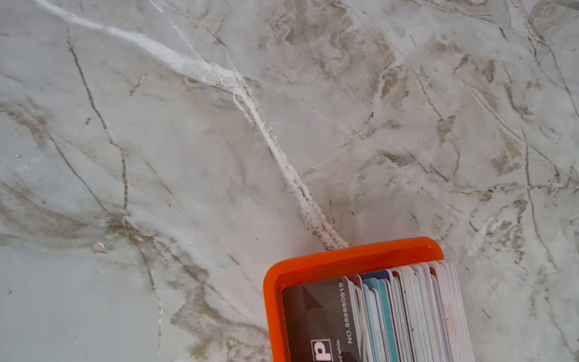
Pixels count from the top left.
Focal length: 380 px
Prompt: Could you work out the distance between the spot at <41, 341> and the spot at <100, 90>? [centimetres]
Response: 12.6 centimetres

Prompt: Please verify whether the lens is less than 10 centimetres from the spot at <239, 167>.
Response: No

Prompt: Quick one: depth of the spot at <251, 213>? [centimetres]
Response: 23.2 centimetres

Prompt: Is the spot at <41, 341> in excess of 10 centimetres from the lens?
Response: Yes

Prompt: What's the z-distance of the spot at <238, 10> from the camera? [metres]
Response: 0.265 metres

